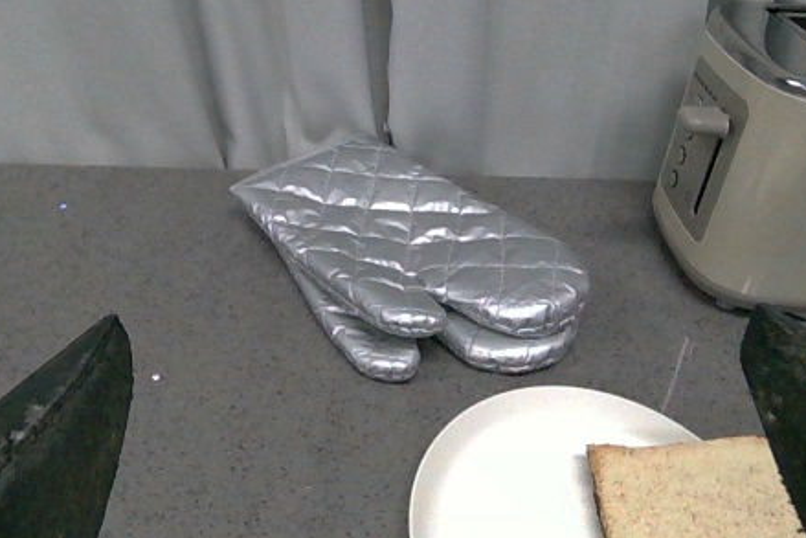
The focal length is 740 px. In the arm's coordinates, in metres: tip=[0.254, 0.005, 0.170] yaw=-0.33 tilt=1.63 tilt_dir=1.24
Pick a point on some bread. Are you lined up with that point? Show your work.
Bread: pixel (707, 537)
Going straight down, the gripper lands: below the image
Gap right in the image ≈ 0.174 m
Gap up in the image ≈ 0.165 m
Image right, in the arm's axes = (cos(yaw), sin(yaw)) = (cos(-0.33), sin(-0.33)) = (0.946, -0.324)
Image up, in the arm's axes = (-sin(yaw), cos(yaw)) = (0.324, 0.946)
Move = gap right · image right + gap up · image up = 0.174 · (0.946, -0.324) + 0.165 · (0.324, 0.946) = (0.218, 0.100) m
New position = tip + move = (0.254, 0.005) + (0.218, 0.100) = (0.472, 0.105) m
Distance to move = √(0.218² + 0.100²) = 0.240 m
Lined up (within 0.02 m)? 0.240 ≥ 0.02, so no
